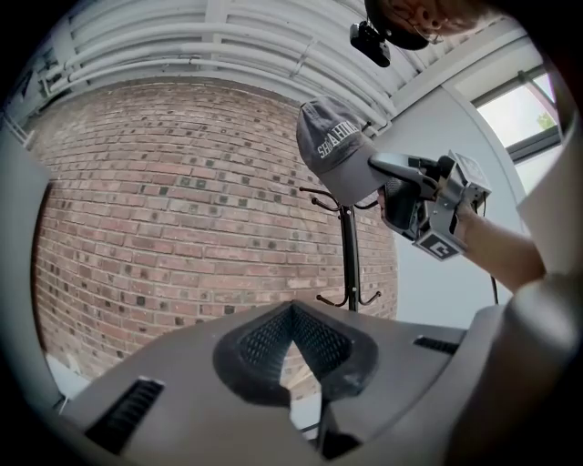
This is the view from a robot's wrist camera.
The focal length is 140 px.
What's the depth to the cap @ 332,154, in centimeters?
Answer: 20.3
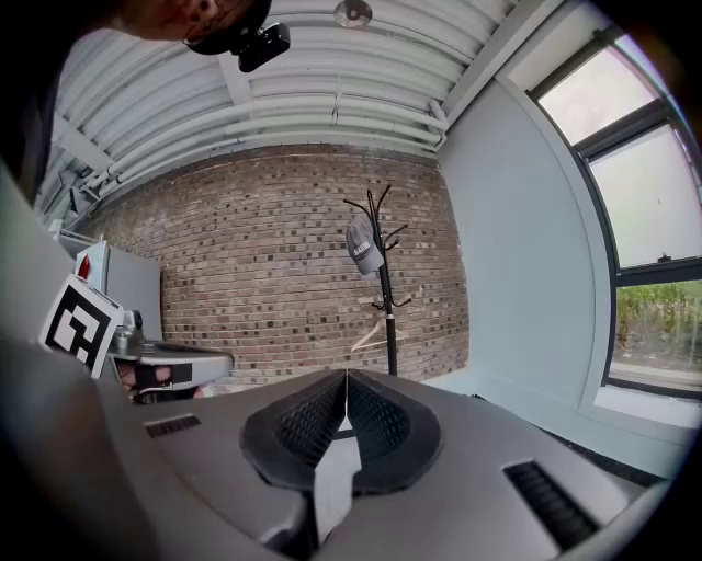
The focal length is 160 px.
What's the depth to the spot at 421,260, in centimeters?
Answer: 136.5
